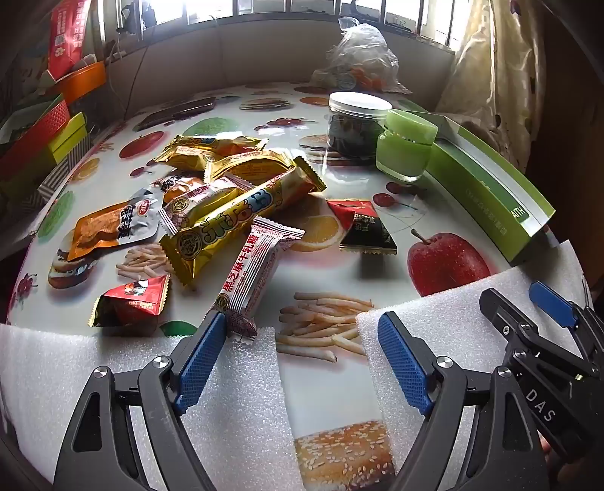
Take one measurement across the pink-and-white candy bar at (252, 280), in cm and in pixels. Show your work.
True size ~ 6.7 cm
Opposite edges: (229, 329), (279, 224)
Size in the image = sqrt((279 - 229)**2 + (329 - 224)**2) = 116 px
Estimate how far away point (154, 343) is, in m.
0.11
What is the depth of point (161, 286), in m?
0.13
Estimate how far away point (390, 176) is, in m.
0.21
